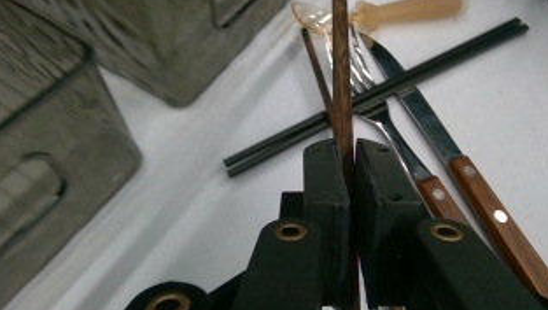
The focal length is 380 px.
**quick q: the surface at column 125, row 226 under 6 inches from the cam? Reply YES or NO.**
NO

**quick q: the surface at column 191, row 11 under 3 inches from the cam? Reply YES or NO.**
NO

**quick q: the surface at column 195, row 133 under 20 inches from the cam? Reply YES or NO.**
YES

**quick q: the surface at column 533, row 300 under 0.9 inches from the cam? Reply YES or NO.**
NO

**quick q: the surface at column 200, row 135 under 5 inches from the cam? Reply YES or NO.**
NO

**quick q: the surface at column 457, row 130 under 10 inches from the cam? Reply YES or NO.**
YES

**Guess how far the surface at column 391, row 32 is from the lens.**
9.8 inches

